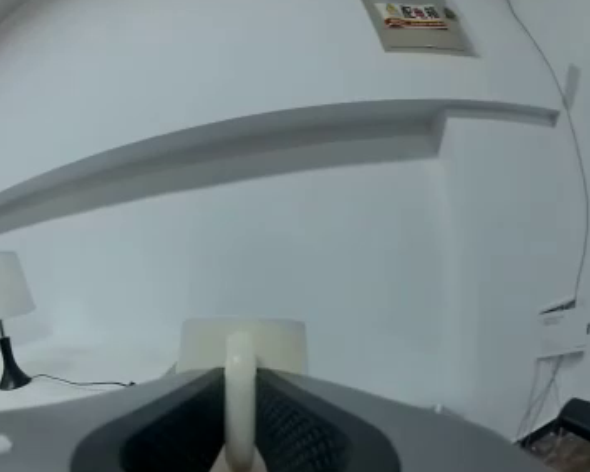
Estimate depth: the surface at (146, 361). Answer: 0.584 m
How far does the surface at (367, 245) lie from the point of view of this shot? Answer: 0.853 m
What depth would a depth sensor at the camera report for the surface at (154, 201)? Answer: 0.815 m
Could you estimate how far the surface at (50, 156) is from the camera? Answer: 0.678 m
